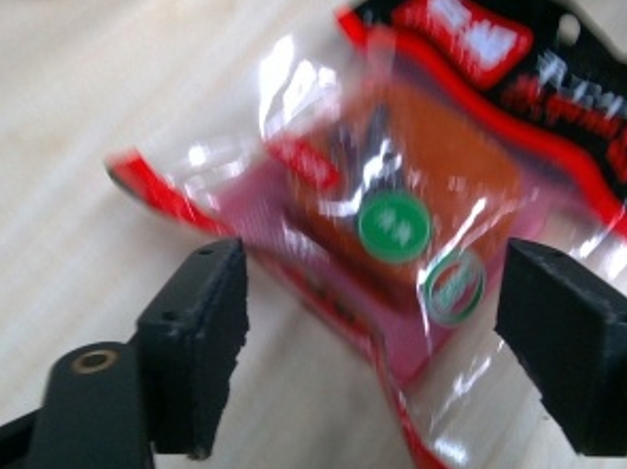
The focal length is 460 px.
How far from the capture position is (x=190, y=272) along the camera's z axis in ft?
0.272

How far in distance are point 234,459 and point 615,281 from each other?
0.112m

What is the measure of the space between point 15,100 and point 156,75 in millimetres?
45

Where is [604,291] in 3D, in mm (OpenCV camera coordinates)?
(45, 9, 69)

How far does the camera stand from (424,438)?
11.0 cm

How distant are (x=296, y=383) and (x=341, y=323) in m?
0.019

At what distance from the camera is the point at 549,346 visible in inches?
2.94

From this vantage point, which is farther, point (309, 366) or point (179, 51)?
point (179, 51)

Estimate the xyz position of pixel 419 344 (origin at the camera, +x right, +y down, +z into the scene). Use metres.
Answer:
(0.025, 0.026, 0.107)

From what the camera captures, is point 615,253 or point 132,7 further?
point 132,7

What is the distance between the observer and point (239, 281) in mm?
90

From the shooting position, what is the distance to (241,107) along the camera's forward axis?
5.94 inches

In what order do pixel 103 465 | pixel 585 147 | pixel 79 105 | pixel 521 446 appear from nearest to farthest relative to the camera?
pixel 103 465
pixel 521 446
pixel 585 147
pixel 79 105

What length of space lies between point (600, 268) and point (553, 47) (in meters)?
0.070

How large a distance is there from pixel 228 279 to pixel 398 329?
0.046m

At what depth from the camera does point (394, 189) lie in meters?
0.109

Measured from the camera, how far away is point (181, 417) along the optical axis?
67 millimetres

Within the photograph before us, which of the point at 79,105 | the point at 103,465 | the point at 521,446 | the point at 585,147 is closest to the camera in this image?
the point at 103,465

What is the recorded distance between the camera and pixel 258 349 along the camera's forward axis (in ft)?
0.395

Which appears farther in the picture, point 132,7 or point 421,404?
point 132,7

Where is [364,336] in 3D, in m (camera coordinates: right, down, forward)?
(0.013, 0.025, 0.113)

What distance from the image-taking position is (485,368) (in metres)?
0.117

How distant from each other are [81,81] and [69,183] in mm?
39
